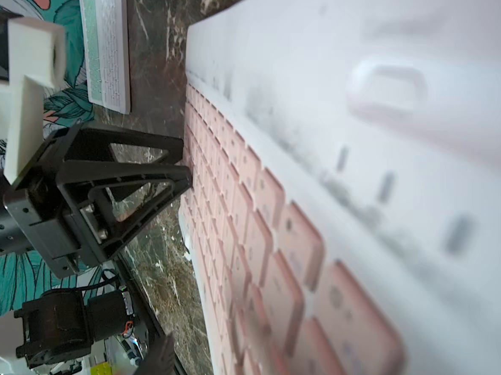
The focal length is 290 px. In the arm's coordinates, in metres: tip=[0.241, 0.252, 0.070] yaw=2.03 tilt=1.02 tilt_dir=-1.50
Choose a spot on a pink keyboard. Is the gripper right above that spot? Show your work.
Pink keyboard: at (308, 370)
Going straight down, the gripper lands at: (348, 296)
Gap right in the image: about 0.026 m (measured parallel to the ground, though from here the point appears left of the landing spot)
Gap up in the image: about 0.007 m (measured parallel to the ground, though from here the point appears below the landing spot)
Image right, in the arm's axes = (cos(yaw), sin(yaw)) = (cos(2.03), sin(2.03)) = (-0.443, 0.896)
Image up, in the arm's axes = (-sin(yaw), cos(yaw)) = (-0.896, -0.443)
Move = gap right * image right + gap up * image up = 0.026 * (-0.443, 0.896) + 0.007 * (-0.896, -0.443) = (-0.018, 0.020) m
Goal = tip + move = (0.241, 0.252) + (-0.018, 0.020) = (0.223, 0.272) m
Length of the move = sqrt((-0.018)^2 + 0.020^2) = 0.027 m
Lined up (within 0.02 m)? 0.027 >= 0.02, so no
